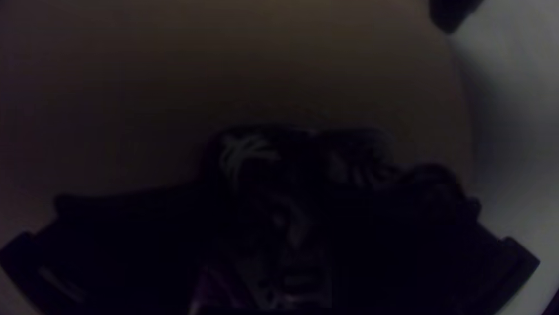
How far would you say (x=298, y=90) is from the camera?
0.155m

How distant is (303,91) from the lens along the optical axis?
15.2 cm

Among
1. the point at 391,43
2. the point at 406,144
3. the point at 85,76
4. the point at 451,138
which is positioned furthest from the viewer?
the point at 451,138

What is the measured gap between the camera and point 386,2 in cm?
24.7

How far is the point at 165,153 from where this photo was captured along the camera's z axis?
12.0 cm

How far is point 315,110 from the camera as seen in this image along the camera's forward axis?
0.133 metres

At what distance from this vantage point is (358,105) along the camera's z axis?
17.2 centimetres

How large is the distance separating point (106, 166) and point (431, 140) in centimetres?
26.6

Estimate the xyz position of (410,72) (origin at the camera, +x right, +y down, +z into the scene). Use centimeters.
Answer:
(17.3, -10.3, 23.6)

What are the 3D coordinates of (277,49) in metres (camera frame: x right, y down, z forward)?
(-0.001, -0.084, 0.158)

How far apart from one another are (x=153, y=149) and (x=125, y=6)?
0.117 m

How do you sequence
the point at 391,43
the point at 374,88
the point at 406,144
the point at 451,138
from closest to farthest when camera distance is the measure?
the point at 406,144 < the point at 374,88 < the point at 391,43 < the point at 451,138

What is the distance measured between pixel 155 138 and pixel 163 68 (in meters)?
0.047

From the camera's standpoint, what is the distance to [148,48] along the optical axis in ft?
0.387

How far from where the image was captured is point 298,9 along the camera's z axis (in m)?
0.172

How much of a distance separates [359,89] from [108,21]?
0.223 metres

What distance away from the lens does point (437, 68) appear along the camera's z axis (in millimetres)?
284

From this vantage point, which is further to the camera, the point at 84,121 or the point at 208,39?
the point at 208,39

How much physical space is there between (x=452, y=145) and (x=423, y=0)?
358 mm

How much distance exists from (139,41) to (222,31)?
0.063 m

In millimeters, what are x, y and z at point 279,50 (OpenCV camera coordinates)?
(0, -82, 158)

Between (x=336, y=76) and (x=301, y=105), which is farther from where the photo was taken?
(x=336, y=76)

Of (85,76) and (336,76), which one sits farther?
(336,76)
